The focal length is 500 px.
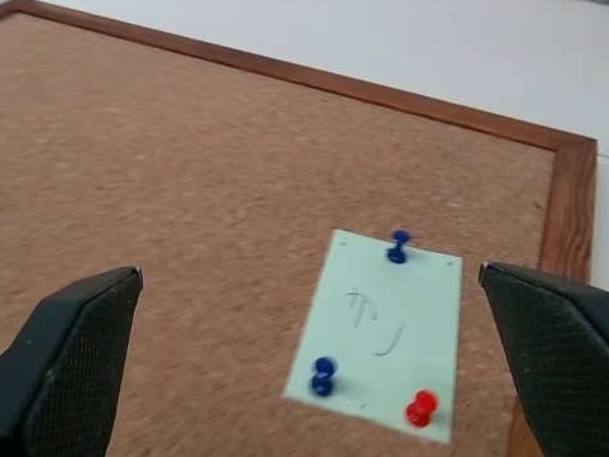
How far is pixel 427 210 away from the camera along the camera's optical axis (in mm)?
223

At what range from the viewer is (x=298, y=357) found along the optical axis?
16.6cm

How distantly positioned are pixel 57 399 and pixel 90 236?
147 mm

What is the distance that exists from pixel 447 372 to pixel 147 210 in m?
0.134

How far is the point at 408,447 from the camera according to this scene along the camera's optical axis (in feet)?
0.487

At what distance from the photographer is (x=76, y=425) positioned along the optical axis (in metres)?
0.066

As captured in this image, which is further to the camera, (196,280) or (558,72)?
(558,72)

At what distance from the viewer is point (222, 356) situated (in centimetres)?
16.3

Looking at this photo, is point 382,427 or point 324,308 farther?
point 324,308

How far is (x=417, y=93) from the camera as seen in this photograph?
31.6 centimetres

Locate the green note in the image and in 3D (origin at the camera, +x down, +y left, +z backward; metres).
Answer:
[374,332], at (0.036, -0.024, -0.176)

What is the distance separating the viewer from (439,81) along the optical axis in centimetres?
32.8

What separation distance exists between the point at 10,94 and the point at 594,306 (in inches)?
11.61

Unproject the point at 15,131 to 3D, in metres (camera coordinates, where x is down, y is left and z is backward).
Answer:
(-0.050, 0.148, -0.242)

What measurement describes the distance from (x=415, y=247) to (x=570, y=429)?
0.430 feet

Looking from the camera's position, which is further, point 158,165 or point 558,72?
point 558,72

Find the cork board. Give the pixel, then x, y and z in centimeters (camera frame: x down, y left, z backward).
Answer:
(118,223), at (-0.2, 7.8, -20.2)

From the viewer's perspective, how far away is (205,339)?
16.7cm

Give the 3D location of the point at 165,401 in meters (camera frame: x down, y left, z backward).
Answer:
(0.054, 0.043, -0.150)
